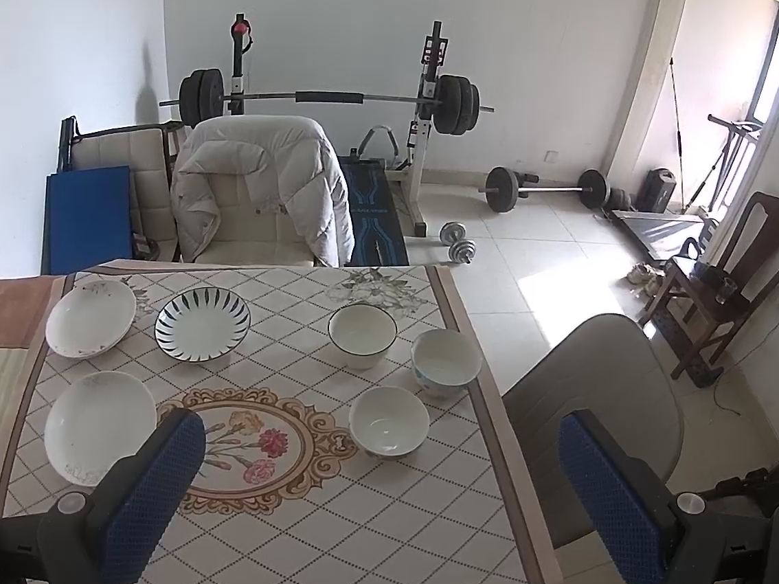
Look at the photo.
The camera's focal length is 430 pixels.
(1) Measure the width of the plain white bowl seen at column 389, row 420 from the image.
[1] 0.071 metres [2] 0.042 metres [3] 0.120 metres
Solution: [3]
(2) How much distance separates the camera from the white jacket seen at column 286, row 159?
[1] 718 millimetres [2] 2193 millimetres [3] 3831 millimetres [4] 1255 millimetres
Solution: [4]
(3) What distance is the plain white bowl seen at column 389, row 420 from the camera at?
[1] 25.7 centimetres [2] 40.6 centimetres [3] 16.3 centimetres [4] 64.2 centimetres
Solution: [4]
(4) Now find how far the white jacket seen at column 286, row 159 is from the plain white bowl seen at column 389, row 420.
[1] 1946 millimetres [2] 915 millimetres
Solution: [2]
